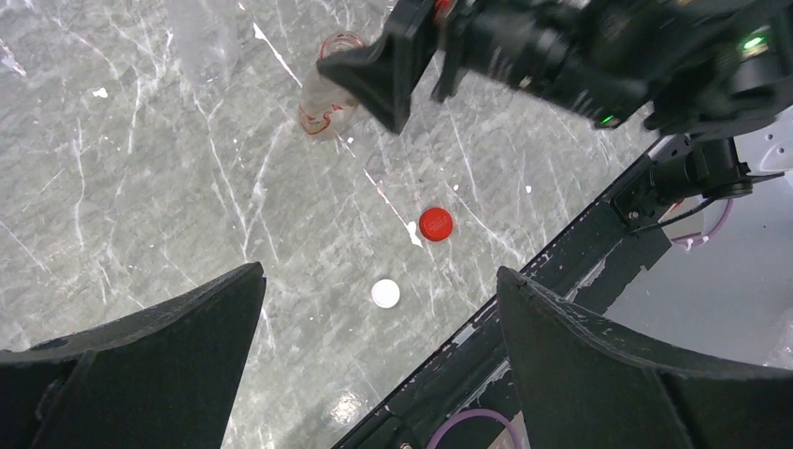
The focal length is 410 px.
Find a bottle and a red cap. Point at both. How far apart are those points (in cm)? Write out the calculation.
Bottle: pixel (202, 19), depth ≈ 45.3 cm
Red cap: pixel (436, 224), depth ≈ 48.1 cm
Offset in the image plane ≈ 35.4 cm
Depth offset = 48.1 - 45.3 = 2.8 cm
Total distance = √(offset in the image plane² + depth offset²) = √(35.4² + 2.8²) = 35.5 cm
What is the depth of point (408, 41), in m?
0.201
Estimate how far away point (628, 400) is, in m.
0.065
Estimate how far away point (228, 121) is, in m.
0.441
